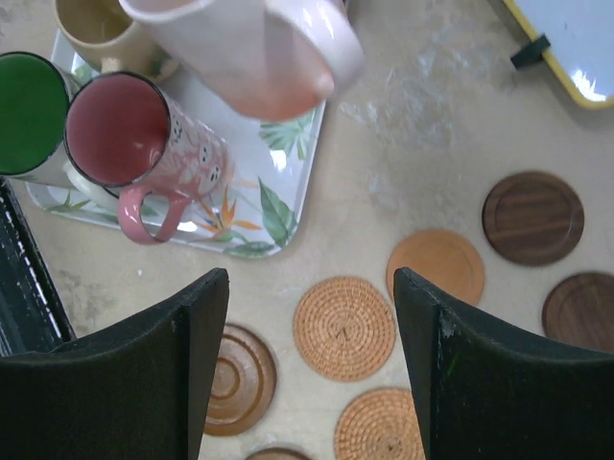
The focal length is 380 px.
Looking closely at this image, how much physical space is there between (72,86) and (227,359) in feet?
0.908

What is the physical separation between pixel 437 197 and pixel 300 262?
0.486 feet

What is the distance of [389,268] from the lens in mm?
362

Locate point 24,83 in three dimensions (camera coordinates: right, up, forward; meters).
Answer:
(-0.251, 0.131, 0.323)

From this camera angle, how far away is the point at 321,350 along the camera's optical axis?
364mm

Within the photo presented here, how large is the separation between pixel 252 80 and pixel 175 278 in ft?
0.900

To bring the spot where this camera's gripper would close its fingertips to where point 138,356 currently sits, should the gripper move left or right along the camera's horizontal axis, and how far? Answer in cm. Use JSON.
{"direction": "left", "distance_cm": 3.4}

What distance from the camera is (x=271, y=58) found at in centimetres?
16.2

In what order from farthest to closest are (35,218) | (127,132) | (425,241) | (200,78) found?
(35,218), (425,241), (127,132), (200,78)

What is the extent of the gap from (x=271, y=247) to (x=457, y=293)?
18.2cm

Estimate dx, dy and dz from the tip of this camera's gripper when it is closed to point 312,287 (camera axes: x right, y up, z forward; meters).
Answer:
(0.000, -0.036, 0.225)

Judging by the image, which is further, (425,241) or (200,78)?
(425,241)

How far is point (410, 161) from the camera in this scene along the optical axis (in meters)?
0.371

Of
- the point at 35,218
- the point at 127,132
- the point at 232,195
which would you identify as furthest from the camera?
the point at 35,218

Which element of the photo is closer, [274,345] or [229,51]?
[229,51]

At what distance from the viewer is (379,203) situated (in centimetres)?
37.2

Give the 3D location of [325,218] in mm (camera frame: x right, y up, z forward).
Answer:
(12, 16, 378)

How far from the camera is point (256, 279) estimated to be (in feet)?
1.255

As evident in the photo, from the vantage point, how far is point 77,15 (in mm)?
338

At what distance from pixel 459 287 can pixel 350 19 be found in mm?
292

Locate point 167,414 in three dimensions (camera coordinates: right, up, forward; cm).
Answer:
(-3.5, -4.3, 8.8)

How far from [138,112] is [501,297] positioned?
14.19 inches

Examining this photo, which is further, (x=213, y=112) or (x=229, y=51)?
(x=213, y=112)

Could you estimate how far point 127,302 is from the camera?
398 millimetres

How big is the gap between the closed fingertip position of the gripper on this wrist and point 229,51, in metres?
0.099

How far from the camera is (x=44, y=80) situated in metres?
0.321

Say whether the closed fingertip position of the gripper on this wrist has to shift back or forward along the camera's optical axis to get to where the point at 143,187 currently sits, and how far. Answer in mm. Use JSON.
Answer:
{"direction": "forward", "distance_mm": 134}
